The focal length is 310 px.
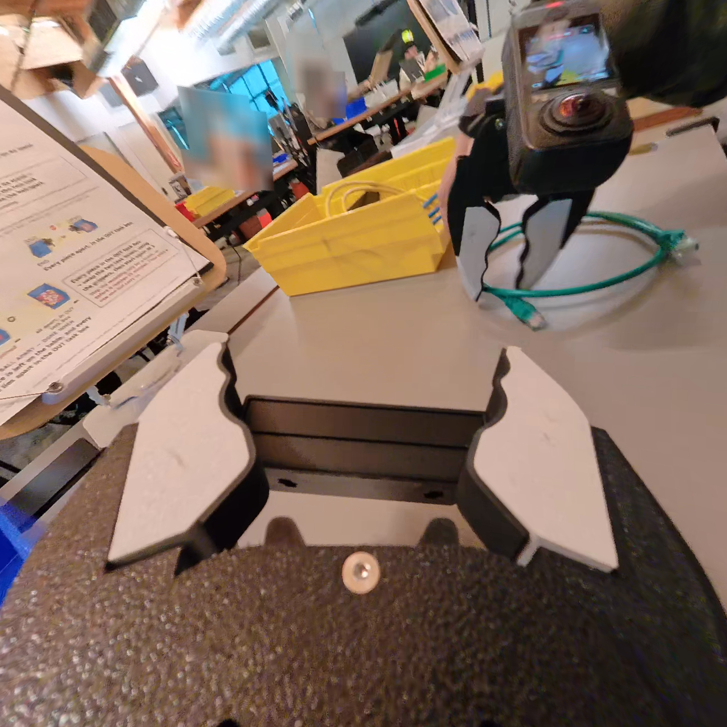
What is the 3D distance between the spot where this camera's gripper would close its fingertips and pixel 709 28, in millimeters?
268

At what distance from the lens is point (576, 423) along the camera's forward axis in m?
0.082

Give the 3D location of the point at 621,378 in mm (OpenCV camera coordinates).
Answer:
(166, 10, 196)

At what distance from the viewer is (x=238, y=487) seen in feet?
0.217

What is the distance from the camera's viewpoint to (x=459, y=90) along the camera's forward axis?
102.7cm

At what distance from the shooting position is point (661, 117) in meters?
0.438

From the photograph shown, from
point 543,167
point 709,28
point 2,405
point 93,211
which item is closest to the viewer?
point 543,167

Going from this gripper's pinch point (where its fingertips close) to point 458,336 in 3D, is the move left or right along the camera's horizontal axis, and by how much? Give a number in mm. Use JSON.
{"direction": "right", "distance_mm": 89}

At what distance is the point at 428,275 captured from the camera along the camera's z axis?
39.2 centimetres

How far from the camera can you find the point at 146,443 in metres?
0.076

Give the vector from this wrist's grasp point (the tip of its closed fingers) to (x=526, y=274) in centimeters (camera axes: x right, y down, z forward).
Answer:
(13.9, -6.6, 11.7)

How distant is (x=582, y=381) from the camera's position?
0.206 metres

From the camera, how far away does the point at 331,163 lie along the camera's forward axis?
3.144 metres

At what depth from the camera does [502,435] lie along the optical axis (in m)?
0.079

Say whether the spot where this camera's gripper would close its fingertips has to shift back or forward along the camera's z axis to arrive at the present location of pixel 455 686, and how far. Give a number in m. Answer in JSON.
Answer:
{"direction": "back", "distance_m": 0.105}

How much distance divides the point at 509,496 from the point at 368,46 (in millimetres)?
7160

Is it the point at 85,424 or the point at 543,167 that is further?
the point at 85,424

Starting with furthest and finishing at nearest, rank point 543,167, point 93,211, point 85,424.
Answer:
1. point 85,424
2. point 93,211
3. point 543,167

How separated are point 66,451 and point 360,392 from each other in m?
0.461

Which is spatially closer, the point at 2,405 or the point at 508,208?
the point at 2,405

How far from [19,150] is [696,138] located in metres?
0.811

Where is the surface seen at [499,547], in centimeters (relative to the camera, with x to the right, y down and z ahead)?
(3.0, 4.0, 6.7)

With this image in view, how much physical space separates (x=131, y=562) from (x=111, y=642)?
0.039ft

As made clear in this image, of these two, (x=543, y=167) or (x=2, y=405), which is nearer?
(x=543, y=167)

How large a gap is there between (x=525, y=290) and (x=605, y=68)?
0.522 feet

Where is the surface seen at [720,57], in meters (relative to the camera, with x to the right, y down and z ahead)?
(0.212, -0.182, 0.181)

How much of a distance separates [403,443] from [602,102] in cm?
15.8
